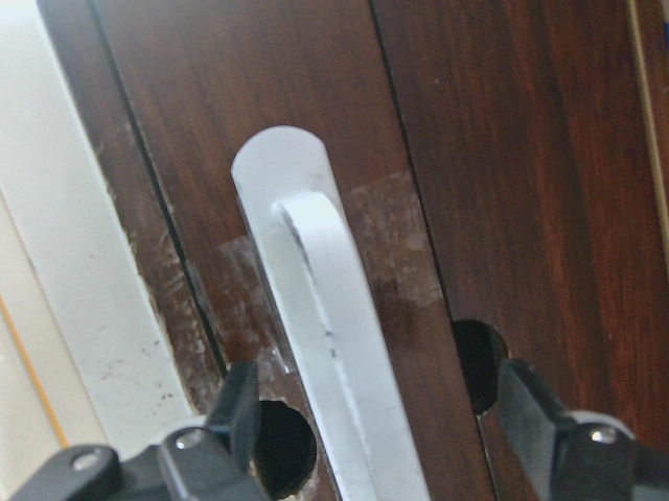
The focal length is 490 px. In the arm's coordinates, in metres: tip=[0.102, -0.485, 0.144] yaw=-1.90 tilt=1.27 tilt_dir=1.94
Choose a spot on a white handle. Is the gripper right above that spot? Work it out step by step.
White handle: pixel (342, 373)
Spot straight below the gripper: (378, 367)
Offset right in the picture: about 0.010 m, after correcting for the viewing angle (in raw pixels, the point is left of the landing spot)
Offset up in the picture: about 0.026 m
Picture right, in the arm's axes = (cos(yaw), sin(yaw)) = (cos(-1.90), sin(-1.90)) = (-0.323, -0.946)
Picture up, in the arm's axes = (-sin(yaw), cos(yaw)) = (0.946, -0.323)
Move = offset right * picture right + offset up * picture up = 0.010 * (-0.323, -0.946) + 0.026 * (0.946, -0.323) = (0.021, -0.018) m
New position = tip + move = (0.102, -0.485) + (0.021, -0.018) = (0.123, -0.503) m
Distance to move = sqrt(0.021^2 + (-0.018)^2) = 0.028 m
Lined up (within 0.02 m)? 0.028 >= 0.02, so no
